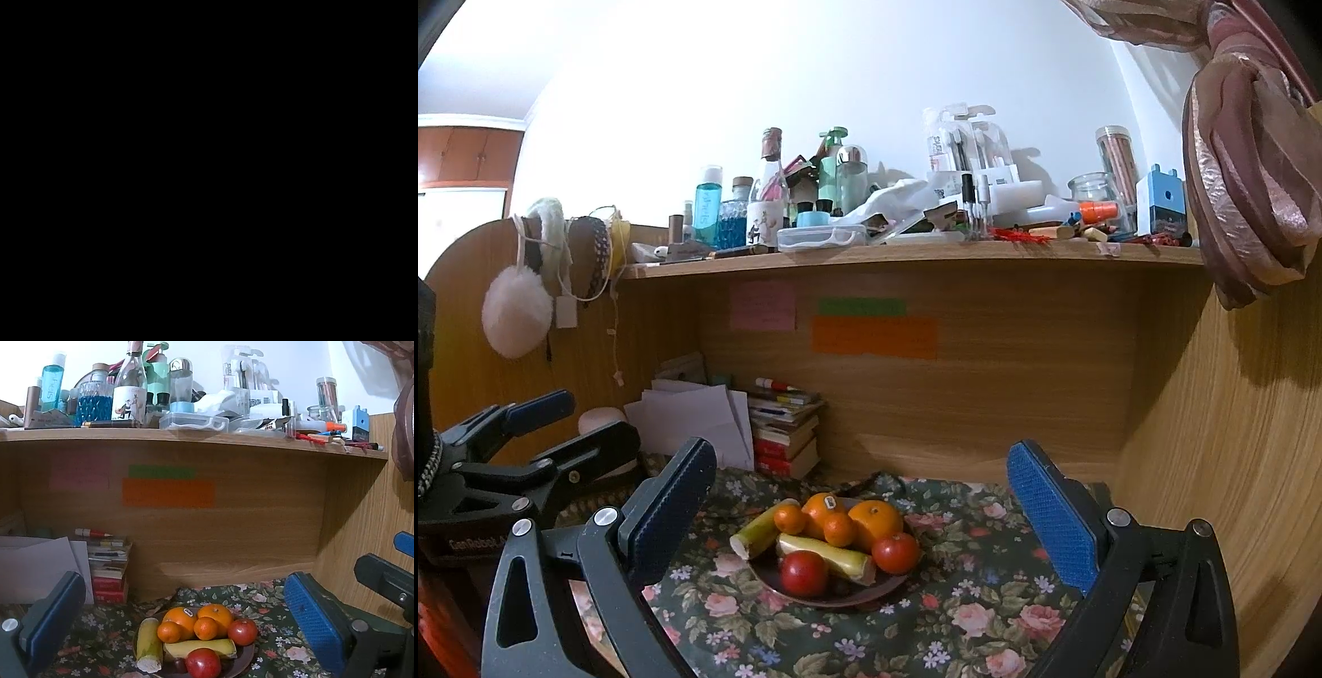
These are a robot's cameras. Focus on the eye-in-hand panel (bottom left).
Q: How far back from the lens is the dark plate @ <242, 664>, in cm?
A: 30.3 centimetres.
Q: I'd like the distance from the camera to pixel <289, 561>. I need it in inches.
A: 24.8 inches.
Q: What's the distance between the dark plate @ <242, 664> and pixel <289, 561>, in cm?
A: 37.8 centimetres.
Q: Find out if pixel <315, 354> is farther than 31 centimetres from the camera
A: Yes.
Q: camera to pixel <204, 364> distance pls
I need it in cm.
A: 50.0 centimetres.
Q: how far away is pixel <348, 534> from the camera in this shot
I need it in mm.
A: 513 millimetres.
